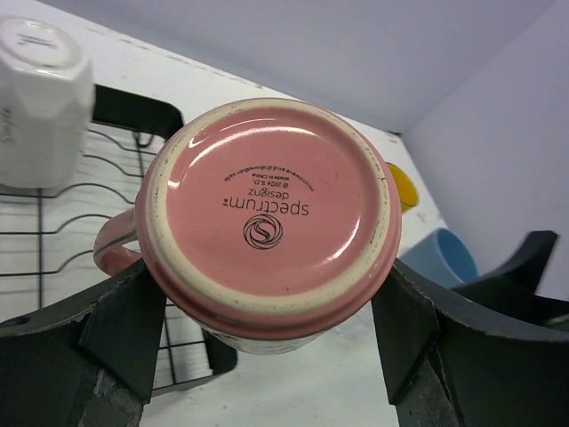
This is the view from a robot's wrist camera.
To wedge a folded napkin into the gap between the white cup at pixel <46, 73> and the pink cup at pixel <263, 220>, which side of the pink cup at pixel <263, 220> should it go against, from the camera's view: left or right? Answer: left
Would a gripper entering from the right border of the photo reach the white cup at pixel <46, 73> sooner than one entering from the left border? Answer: no
